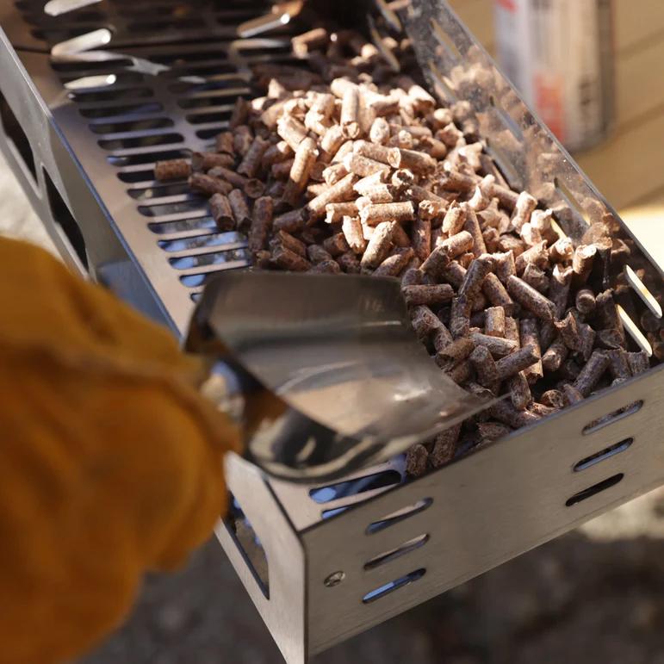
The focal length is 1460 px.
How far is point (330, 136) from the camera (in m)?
0.667
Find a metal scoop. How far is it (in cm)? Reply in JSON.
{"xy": [321, 369], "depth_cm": 45.4}
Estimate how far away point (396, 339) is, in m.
0.504
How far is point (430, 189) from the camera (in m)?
0.657
